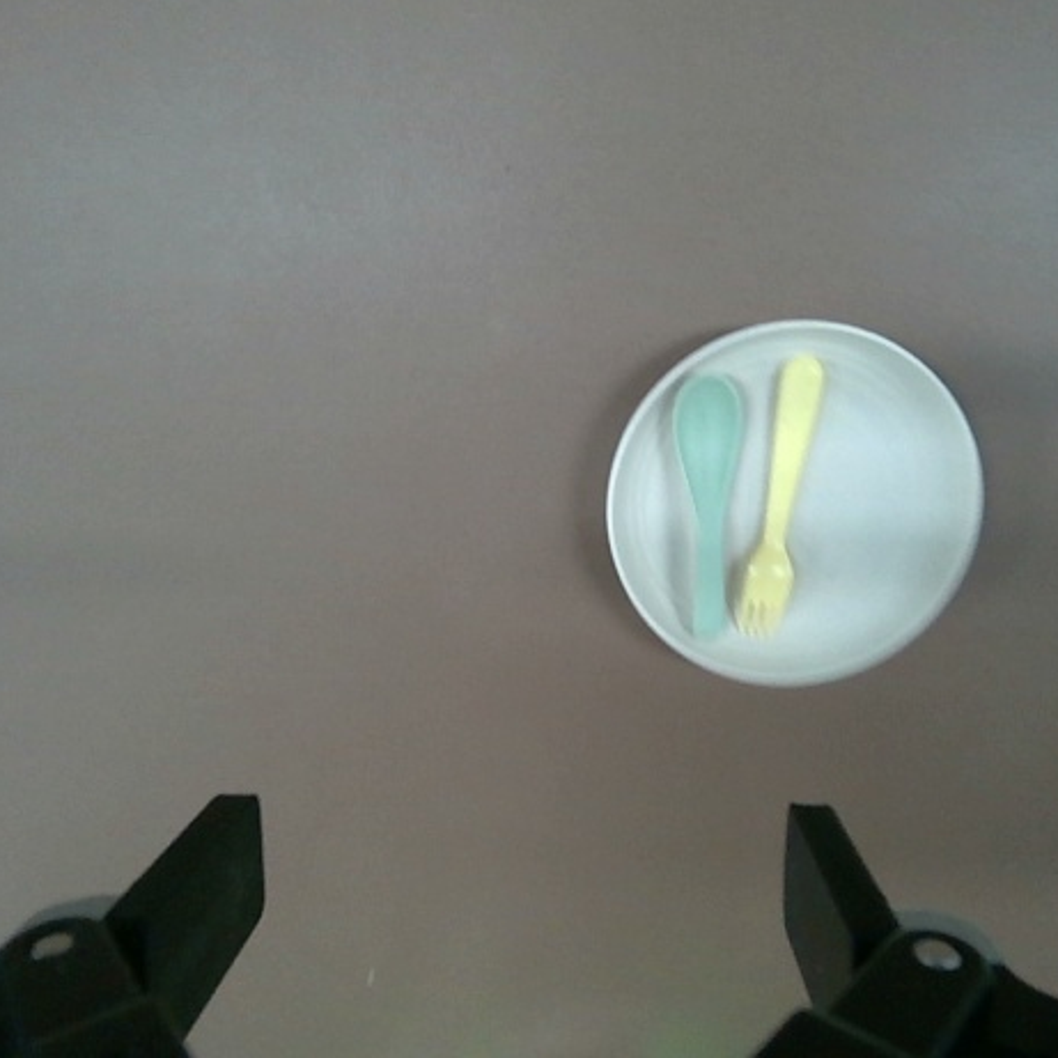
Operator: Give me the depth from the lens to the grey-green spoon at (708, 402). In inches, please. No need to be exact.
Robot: It's about 18 inches away.
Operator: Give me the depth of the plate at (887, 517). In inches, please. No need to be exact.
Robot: It's about 19 inches away.
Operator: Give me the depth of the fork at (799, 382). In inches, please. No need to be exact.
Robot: It's about 18 inches away.
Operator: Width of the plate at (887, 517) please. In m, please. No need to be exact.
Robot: 0.20 metres wide.
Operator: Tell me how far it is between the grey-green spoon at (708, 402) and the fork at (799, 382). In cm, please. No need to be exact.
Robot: ~5 centimetres
